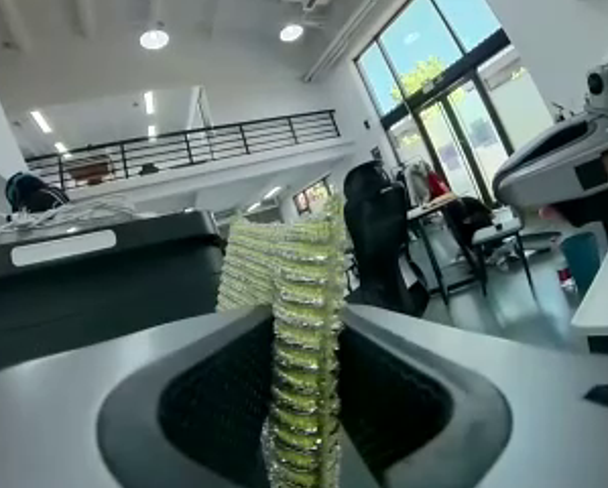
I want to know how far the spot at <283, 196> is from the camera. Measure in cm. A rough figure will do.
Around 647 cm
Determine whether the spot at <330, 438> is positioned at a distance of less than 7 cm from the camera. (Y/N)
N
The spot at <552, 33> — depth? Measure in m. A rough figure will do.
Around 2.54 m
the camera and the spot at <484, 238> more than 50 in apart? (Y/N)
Y
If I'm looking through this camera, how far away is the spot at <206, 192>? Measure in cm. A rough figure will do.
Around 549 cm
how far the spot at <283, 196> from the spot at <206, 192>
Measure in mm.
Around 1698 mm
